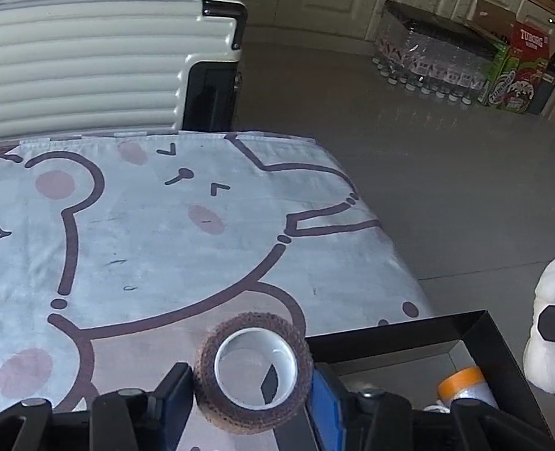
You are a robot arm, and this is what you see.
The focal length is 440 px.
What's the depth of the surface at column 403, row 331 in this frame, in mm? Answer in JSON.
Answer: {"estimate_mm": 332}
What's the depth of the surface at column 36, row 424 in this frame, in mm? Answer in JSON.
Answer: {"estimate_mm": 75}
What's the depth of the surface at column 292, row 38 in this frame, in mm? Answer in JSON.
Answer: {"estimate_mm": 1405}
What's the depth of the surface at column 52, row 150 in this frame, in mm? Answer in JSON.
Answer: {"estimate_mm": 476}
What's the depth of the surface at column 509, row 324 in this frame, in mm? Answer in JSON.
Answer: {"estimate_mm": 699}
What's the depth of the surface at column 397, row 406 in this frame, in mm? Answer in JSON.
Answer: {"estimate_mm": 93}
